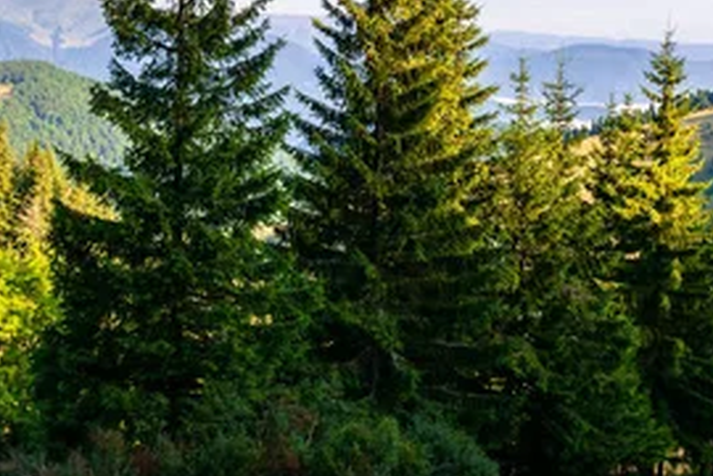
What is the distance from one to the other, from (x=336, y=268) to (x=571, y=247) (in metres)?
9.90

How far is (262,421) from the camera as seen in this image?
1905 cm

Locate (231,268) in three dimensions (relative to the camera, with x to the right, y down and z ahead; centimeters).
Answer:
(-297, 68, 2074)

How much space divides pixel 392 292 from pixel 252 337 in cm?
471

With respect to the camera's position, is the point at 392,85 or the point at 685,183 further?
the point at 685,183

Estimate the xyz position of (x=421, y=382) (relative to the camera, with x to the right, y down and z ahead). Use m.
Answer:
(1.89, 4.07, 25.15)

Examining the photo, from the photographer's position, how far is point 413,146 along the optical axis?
78.3 feet

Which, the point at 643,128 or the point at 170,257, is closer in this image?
the point at 170,257

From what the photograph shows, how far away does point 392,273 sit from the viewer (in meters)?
24.4

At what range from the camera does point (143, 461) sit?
18436mm

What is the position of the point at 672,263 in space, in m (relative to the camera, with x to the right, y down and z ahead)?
(11.83, 0.90, 32.02)

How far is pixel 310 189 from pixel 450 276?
467 cm

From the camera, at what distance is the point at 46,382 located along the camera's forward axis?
70.3 ft

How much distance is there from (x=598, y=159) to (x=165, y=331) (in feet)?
66.0

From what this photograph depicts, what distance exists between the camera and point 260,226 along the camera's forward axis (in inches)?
878

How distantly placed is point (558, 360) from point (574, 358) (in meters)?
0.53

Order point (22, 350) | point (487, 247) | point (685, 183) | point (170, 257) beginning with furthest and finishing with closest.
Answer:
point (22, 350), point (685, 183), point (487, 247), point (170, 257)

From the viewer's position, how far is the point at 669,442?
30.7 m

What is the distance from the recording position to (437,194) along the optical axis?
23152mm

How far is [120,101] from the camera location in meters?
21.0

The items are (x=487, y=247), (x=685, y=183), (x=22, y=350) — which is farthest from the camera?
(x=22, y=350)

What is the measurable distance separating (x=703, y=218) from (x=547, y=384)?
11.5 metres

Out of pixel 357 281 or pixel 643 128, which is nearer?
pixel 357 281
